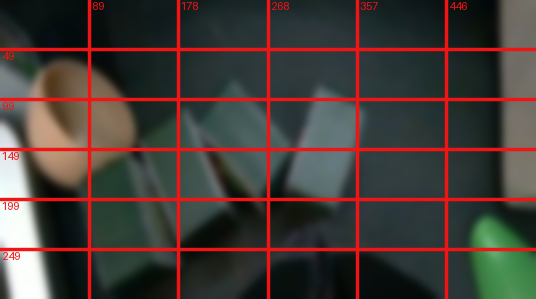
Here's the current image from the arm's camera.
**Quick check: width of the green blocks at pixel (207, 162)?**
2.2 centimeters

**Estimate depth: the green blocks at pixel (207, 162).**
14.6 centimeters

